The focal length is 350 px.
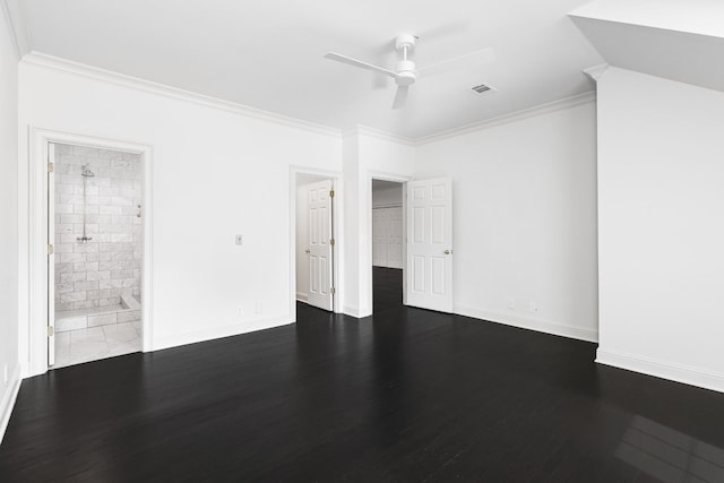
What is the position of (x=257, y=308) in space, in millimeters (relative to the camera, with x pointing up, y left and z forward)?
(-839, 1316, 4453)

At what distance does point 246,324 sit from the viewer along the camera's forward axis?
435 centimetres

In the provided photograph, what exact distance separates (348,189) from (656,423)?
4.10 m

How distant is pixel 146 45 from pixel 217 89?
35.4 inches

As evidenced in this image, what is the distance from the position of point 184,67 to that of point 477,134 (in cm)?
370

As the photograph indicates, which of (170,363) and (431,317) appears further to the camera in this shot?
(431,317)

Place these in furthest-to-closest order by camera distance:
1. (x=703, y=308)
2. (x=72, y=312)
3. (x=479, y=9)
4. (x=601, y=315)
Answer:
(x=72, y=312) > (x=601, y=315) > (x=703, y=308) > (x=479, y=9)

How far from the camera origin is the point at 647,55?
276 cm

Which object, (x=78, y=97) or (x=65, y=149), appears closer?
(x=78, y=97)

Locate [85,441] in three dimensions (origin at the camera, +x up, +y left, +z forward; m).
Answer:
(-1.19, 1.65, 2.11)

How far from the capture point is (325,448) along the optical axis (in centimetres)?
205

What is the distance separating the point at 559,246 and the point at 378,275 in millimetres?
6094

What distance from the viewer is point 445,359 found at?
11.3ft

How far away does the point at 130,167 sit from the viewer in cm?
562

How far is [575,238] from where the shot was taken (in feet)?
13.4

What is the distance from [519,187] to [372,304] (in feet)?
9.20

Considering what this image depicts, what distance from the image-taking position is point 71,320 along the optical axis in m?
4.54

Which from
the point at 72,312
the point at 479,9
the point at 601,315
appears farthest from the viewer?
the point at 72,312

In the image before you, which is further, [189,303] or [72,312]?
[72,312]

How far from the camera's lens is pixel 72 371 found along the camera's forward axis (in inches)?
124

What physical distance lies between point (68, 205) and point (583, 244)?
691cm

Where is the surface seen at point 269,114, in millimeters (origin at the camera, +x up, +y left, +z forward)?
(1600, 1164, 4473)

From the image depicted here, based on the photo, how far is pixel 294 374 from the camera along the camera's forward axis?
10.2ft
